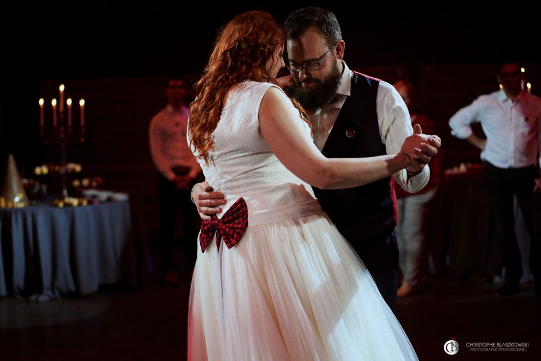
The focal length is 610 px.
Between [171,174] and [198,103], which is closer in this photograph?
[198,103]

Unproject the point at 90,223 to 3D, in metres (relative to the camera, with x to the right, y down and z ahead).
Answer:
(-1.38, 0.33, 4.70)

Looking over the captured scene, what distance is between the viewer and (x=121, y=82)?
7.24 m

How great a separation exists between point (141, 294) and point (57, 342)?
3.82 feet

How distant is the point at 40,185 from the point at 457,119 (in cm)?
344

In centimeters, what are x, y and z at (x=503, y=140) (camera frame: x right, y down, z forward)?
(174, -30, 459)

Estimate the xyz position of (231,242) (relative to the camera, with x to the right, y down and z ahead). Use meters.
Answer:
(-0.11, 0.17, 1.69)

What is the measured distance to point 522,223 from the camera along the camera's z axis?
4824 millimetres

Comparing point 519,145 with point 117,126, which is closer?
point 519,145

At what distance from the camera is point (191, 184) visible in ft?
16.7

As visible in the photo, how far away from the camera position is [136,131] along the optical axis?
733cm

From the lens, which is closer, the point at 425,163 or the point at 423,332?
the point at 425,163

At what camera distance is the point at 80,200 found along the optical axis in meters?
4.75

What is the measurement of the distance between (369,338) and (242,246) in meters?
0.43

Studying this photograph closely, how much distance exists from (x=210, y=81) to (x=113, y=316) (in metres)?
2.96

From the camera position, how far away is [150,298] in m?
4.70

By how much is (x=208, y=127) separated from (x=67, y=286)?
345cm

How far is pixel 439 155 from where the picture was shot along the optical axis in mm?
4570

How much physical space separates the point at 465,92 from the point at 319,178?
5986 mm

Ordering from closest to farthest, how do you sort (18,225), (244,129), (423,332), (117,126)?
(244,129)
(423,332)
(18,225)
(117,126)

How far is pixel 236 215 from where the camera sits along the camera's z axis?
1.69 m

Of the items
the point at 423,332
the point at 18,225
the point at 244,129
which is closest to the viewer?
the point at 244,129

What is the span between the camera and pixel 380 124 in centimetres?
201
